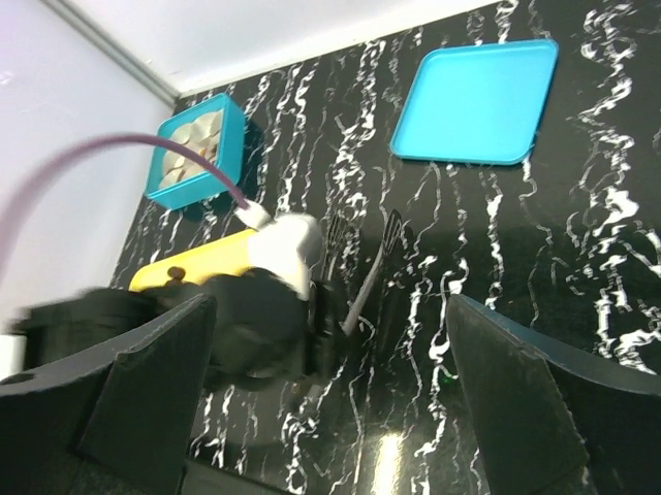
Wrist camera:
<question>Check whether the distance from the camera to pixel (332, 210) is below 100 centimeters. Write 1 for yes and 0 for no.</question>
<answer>1</answer>
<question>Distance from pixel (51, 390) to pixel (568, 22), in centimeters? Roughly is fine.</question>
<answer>67 centimeters</answer>
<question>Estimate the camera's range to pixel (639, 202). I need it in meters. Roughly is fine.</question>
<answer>0.41 meters</answer>
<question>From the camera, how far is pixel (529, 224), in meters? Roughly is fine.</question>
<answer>0.45 meters</answer>
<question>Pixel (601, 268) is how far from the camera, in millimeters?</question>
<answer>404 millimeters</answer>
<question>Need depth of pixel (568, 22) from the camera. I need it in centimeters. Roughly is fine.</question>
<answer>53 centimeters</answer>
